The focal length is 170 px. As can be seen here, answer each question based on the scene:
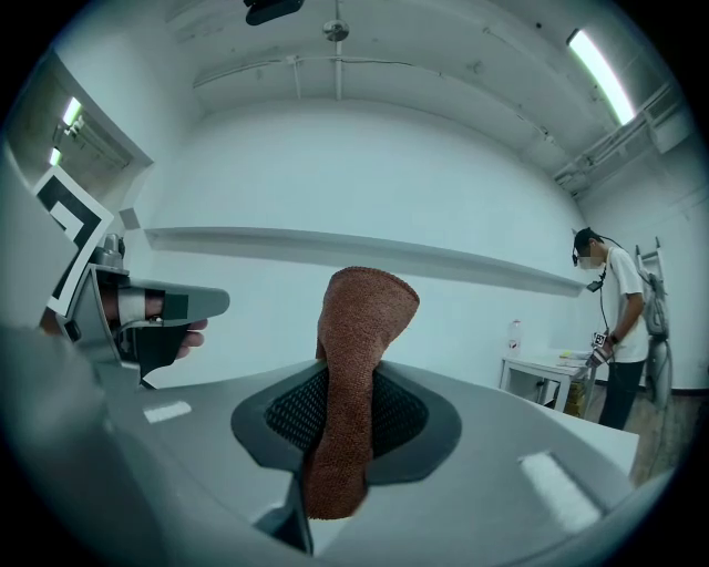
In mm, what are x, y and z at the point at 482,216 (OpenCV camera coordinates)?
(929, -458, 1005)

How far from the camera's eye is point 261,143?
1.03 m

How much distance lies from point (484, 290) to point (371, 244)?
88.1 cm

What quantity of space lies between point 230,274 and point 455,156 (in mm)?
1957

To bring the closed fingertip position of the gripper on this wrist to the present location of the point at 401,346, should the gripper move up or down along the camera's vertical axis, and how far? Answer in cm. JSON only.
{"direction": "down", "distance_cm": 34.9}

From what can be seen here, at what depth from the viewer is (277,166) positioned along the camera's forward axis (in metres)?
0.99

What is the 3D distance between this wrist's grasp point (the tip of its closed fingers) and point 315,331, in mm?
884

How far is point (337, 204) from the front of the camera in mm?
946

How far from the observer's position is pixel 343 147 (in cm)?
104.0

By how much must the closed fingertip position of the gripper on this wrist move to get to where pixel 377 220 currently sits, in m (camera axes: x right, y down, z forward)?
(0.137, -0.393, 0.833)

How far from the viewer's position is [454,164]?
1.08m

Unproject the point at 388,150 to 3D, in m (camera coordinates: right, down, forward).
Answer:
(0.250, -0.968, 1.058)

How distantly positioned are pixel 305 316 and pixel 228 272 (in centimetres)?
60.4

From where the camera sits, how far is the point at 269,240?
3.346ft

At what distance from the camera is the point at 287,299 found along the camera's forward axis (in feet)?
3.13

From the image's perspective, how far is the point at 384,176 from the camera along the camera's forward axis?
1.01 m

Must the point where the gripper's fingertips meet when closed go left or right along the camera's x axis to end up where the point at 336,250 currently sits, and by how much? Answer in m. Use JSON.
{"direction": "left", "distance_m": 0.110}

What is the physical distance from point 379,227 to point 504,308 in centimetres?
112.3

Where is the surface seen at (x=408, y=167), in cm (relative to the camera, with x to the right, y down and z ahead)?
(38.0, -79.5, 103.5)

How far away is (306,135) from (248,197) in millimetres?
686

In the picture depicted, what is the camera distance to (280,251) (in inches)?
39.77

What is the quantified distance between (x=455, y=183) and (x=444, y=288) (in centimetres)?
79.9
